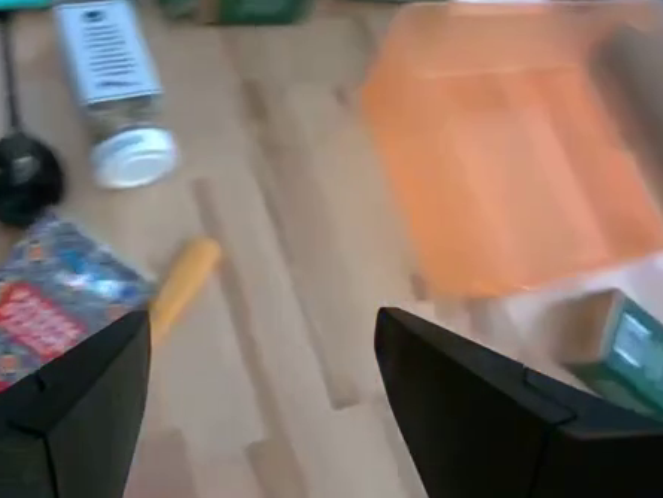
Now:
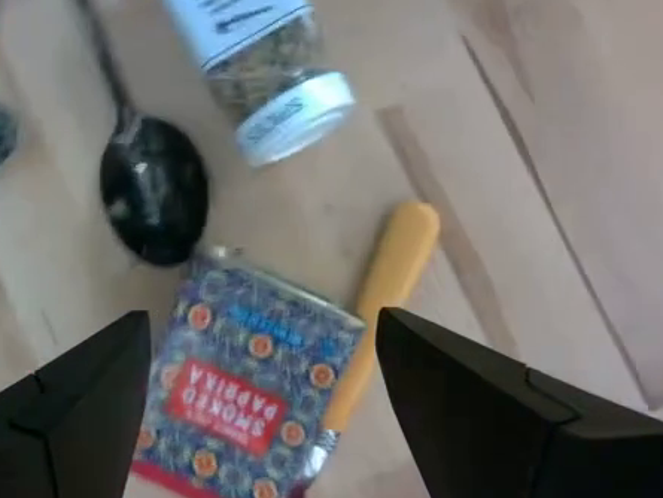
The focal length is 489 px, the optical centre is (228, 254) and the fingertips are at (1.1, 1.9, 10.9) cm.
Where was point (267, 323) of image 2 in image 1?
[87, 267]
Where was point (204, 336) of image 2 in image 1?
[35, 267]
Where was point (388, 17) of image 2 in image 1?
[208, 127]
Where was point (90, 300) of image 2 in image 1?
out of view
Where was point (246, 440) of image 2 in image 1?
[45, 352]
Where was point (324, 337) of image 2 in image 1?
[128, 285]
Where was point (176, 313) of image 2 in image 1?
[15, 246]
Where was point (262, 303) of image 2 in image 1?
[88, 252]
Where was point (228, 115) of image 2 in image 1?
[90, 140]
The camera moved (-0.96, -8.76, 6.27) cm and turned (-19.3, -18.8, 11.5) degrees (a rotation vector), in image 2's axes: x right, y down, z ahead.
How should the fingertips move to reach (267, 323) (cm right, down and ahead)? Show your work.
In image 1: (87, 267)
Lens distortion: small
With the camera's turn undone = (87, 267) rotated by (19.3, 18.8, -11.5) degrees = (238, 112)
Disparity in y = 112 − 323 = -211 px
Pixels from centre = 112 − 254 = -142 px
Depth = (focal length × move down − pixels from centre × move ahead) ÷ disparity = (489 × (-8.76) − (-142) × 6.27) ÷ (-211) = (-4283.64 − (-890.34)) ÷ (-211) = -3393.3 ÷ (-211) = 16.1 cm
Right of the camera = (x − centre x) × depth ÷ focal length = (267 − 228) × 16.1 ÷ 489 = 1.3 cm
Down from the camera = (y − centre y) × depth ÷ focal length = (323 − 254) × 16.1 ÷ 489 = 2.3 cm
From the fingertips = (right, down, depth) − fingertips = (1.3, 2.3, 16.1) − (1.1, 1.9, 10.9) = (0.2, 0.4, 5.2) cm
Between the fingers? no
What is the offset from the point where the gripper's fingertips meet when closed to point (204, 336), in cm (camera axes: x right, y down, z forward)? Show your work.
In image 1: (35, 267)
Lens distortion: small
With the camera's turn undone = (35, 267) rotated by (19.3, 18.8, -11.5) degrees = (191, 124)
Disparity in y = 124 − 336 = -212 px
Pixels from centre = 124 − 254 = -130 px
Depth = (focal length × move down − pixels from centre × move ahead) ÷ disparity = (489 × (-8.76) − (-130) × 6.27) ÷ (-212) = (-4283.64 − (-815.1)) ÷ (-212) = -3468.54 ÷ (-212) = 16.4 cm
Right of the camera = (x − centre x) × depth ÷ focal length = (204 − 228) × 16.4 ÷ 489 = -0.8 cm
Down from the camera = (y − centre y) × depth ÷ focal length = (336 − 254) × 16.4 ÷ 489 = 2.8 cm
From the fingertips = (right, down, depth) − fingertips = (-0.8, 2.8, 16.4) − (1.1, 1.9, 10.9) = (-1.9, 0.9, 5.5) cm
Between the fingers? no
